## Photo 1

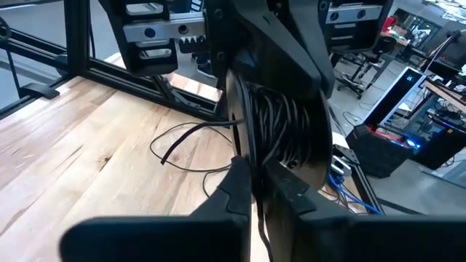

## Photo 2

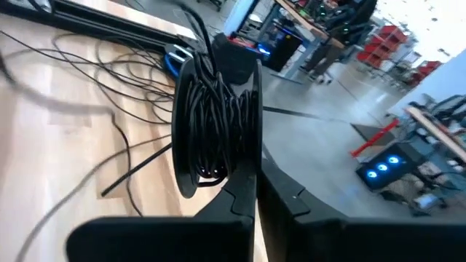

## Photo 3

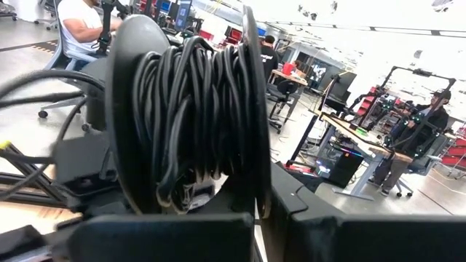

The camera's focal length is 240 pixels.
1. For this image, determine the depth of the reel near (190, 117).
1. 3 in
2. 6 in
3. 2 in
1.
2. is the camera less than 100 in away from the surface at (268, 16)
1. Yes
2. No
2.
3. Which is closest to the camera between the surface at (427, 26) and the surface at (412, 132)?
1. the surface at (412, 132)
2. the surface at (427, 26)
1.
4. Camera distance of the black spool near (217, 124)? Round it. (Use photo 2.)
5 in.
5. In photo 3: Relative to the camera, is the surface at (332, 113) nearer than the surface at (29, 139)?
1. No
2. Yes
1.
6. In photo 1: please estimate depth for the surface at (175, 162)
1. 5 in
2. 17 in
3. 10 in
2.
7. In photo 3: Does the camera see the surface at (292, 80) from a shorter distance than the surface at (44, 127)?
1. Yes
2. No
2.
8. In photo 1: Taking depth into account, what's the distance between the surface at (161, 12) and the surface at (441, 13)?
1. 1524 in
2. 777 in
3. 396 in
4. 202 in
4.
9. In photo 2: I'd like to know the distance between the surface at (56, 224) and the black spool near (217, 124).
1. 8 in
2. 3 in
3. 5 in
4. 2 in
1.
